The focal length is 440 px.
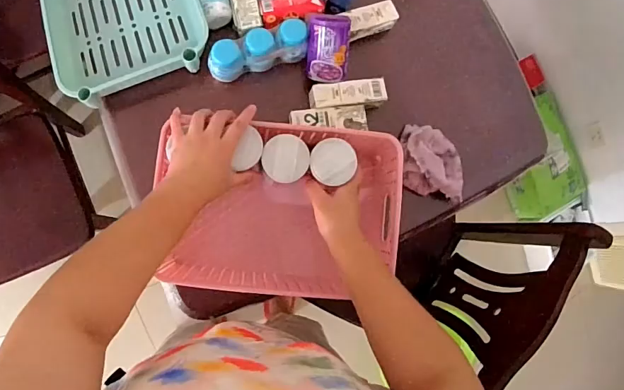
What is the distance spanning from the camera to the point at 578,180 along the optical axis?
1386 mm

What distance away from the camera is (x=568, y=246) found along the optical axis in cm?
66.3

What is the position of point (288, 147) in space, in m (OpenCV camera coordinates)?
(-0.033, -0.065, 0.593)

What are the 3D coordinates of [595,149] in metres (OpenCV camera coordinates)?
(0.978, -0.120, 1.251)

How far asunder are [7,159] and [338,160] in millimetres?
854

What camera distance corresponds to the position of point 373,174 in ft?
2.358

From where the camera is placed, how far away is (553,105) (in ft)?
4.458

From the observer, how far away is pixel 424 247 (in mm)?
1139

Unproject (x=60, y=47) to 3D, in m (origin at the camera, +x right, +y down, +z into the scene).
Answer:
(-0.427, -0.248, 0.620)

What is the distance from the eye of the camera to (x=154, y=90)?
70.4cm

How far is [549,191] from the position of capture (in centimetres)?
134.8

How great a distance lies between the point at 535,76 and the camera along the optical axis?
1382 mm

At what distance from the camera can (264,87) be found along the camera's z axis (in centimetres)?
74.0
